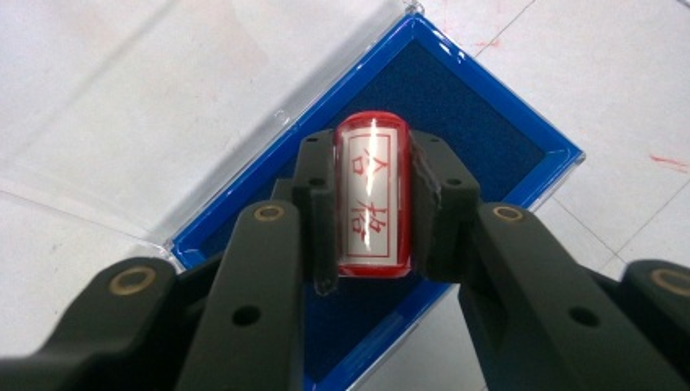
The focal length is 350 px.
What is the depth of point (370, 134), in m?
0.104
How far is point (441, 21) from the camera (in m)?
0.152
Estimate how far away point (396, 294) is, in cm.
12.5
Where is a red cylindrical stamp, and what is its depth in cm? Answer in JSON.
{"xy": [371, 134], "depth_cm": 10.4}
